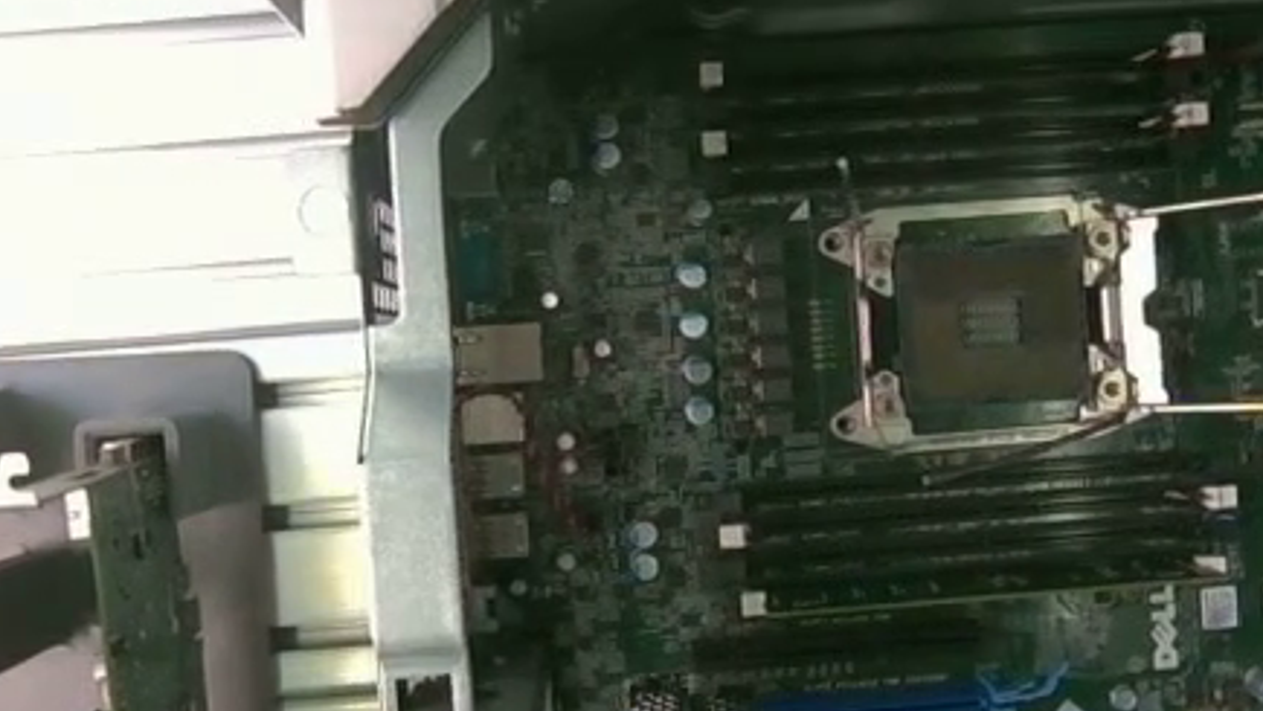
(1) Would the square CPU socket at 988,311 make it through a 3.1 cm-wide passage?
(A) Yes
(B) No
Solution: B
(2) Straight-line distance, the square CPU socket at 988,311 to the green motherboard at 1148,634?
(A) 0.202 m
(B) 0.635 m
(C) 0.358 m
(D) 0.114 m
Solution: D
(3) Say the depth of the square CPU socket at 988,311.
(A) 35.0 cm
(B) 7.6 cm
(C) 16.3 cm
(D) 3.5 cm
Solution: A
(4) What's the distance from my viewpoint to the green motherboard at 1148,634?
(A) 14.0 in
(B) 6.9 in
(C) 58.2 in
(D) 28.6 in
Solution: A
